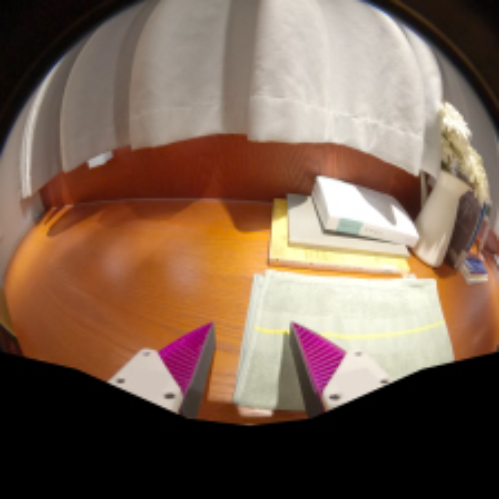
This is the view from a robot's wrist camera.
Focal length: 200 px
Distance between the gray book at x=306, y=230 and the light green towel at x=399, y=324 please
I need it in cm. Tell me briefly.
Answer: Around 22.4 centimeters, point to point.
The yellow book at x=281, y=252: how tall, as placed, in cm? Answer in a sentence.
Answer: It's 2.1 centimeters tall.
